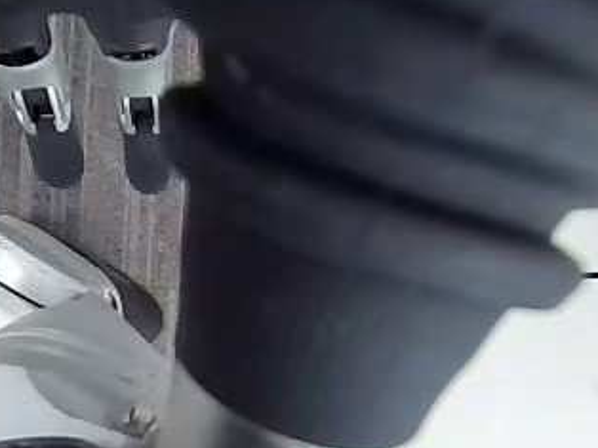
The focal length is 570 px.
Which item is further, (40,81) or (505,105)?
(40,81)

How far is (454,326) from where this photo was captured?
0.217 ft

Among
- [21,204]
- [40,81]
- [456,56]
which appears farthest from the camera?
[21,204]

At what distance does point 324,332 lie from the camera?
0.061m

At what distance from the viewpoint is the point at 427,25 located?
5.6 cm

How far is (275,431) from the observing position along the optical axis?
0.207 ft

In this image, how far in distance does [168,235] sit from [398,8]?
0.530m

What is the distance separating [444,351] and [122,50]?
10.3cm

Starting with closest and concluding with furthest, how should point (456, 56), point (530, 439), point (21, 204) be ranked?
point (456, 56)
point (530, 439)
point (21, 204)

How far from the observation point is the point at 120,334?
220 mm

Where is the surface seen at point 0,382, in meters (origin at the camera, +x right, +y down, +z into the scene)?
(-0.076, 0.040, 0.140)

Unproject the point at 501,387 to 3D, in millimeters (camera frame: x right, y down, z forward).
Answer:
(142, 115, 418)

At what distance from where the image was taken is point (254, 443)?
6.1 cm

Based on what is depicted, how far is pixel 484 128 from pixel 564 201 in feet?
0.050

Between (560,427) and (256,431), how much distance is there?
36.6 centimetres

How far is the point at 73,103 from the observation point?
1.711 feet

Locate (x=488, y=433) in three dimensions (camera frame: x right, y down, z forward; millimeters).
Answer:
(135, 150, 426)

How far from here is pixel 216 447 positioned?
0.062 meters

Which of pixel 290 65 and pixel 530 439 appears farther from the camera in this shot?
pixel 530 439

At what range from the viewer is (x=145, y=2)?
85mm

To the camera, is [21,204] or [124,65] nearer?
[124,65]

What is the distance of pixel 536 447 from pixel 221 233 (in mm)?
390
